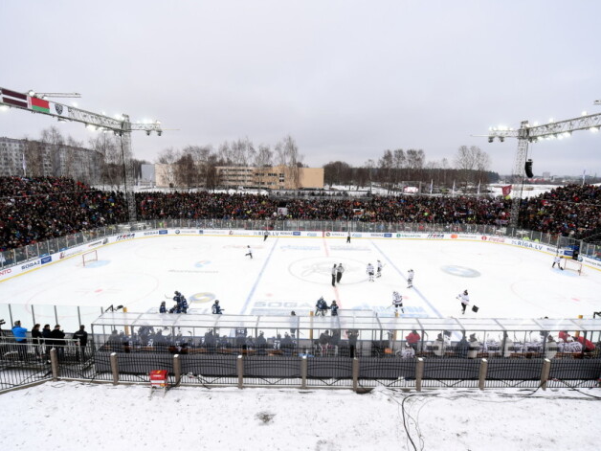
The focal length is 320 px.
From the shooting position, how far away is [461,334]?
8479 millimetres

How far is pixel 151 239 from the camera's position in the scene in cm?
2962

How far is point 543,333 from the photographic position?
8688 mm

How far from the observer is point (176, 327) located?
847cm

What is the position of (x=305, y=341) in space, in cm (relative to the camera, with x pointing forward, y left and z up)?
(853, -14, -307)

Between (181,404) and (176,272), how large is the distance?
42.3 feet

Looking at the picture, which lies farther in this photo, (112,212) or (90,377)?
(112,212)

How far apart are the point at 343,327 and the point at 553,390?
18.9 ft

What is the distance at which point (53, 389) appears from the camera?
808 centimetres

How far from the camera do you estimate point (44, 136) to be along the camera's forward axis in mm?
67238

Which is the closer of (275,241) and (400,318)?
(400,318)

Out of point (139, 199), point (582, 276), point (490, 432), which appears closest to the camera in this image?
point (490, 432)

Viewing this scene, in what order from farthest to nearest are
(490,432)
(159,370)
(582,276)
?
(582,276) → (159,370) → (490,432)

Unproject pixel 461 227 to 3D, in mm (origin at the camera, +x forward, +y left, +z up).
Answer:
(31283, -15619, -186)

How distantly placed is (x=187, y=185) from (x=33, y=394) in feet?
225

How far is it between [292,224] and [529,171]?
21.9 meters

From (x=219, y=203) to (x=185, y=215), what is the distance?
4795mm

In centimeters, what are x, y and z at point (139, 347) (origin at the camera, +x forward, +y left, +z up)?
(850, 427, -322)

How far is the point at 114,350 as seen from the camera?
8571 mm

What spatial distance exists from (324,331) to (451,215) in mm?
31570

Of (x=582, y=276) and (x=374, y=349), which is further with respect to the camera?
(x=582, y=276)

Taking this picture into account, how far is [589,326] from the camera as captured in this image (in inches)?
356

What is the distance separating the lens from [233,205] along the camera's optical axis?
38078mm
